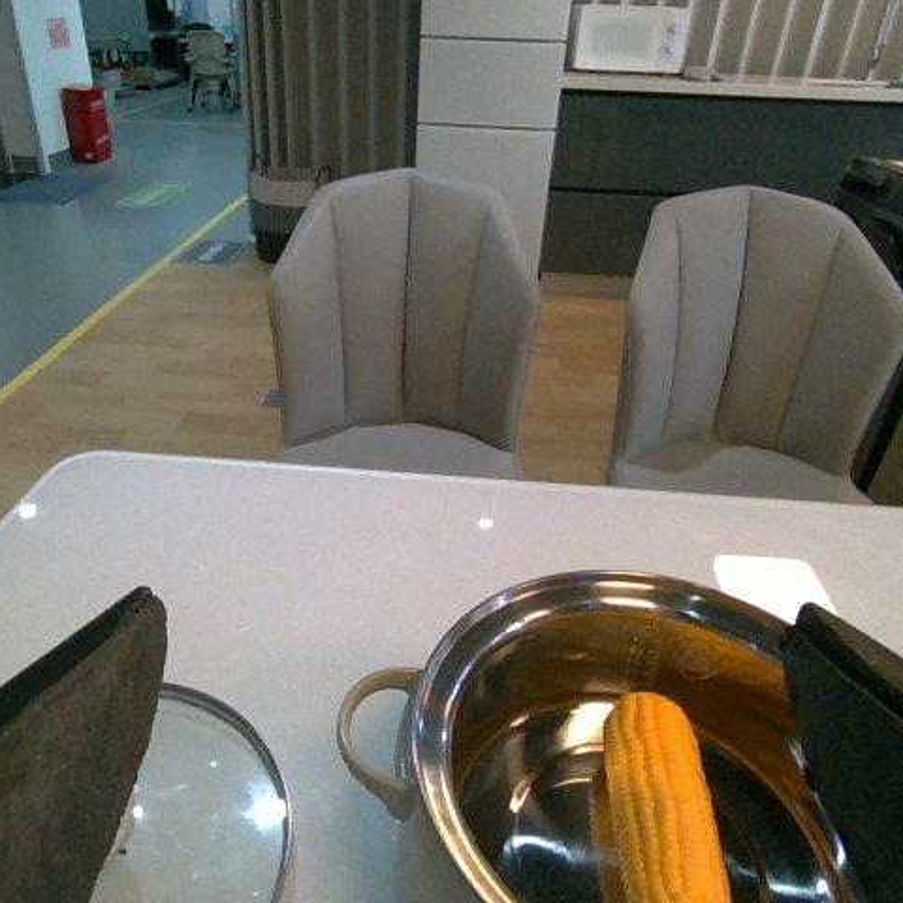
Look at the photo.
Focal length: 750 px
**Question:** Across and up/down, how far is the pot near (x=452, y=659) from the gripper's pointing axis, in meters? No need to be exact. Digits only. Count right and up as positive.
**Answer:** [0.02, -0.21]

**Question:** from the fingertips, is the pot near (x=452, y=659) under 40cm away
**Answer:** yes

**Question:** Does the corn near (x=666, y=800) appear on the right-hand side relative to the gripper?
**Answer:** yes

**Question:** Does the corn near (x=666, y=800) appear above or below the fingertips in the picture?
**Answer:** below

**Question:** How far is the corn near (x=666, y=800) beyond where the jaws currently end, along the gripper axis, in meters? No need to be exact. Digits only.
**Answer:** 0.14

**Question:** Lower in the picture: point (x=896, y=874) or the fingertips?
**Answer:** point (x=896, y=874)

